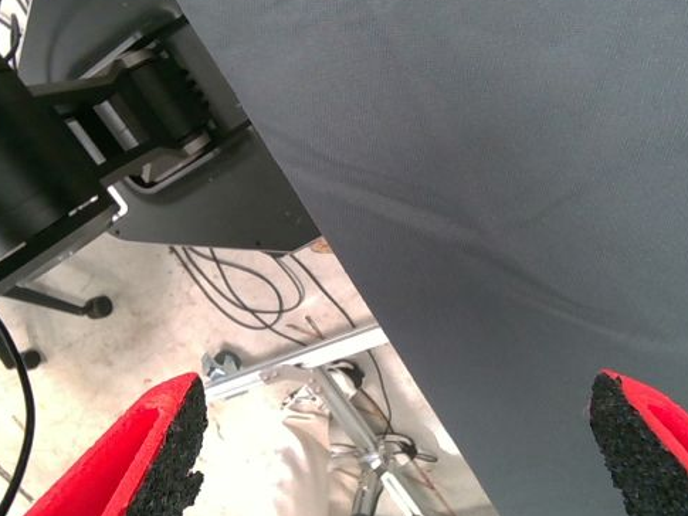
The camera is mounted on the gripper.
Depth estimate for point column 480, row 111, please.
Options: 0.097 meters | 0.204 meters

0.204 meters

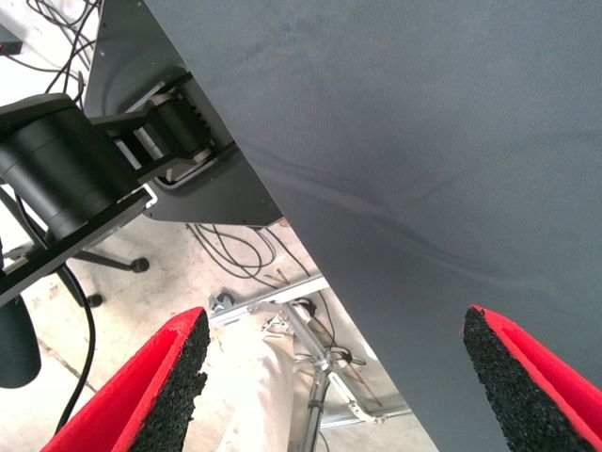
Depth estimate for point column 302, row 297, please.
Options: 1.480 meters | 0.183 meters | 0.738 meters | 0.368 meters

1.480 meters

